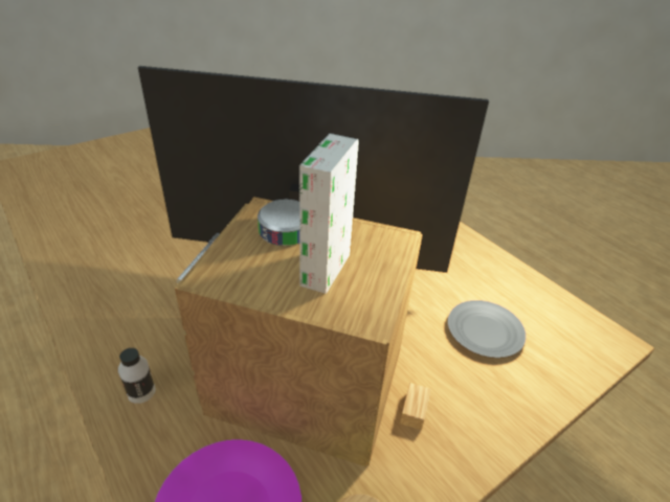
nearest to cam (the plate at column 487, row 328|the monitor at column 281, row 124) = monitor
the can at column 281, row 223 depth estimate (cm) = 73.7
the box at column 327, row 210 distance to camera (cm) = 59.0
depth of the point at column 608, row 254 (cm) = 252.2
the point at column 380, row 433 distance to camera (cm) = 83.7
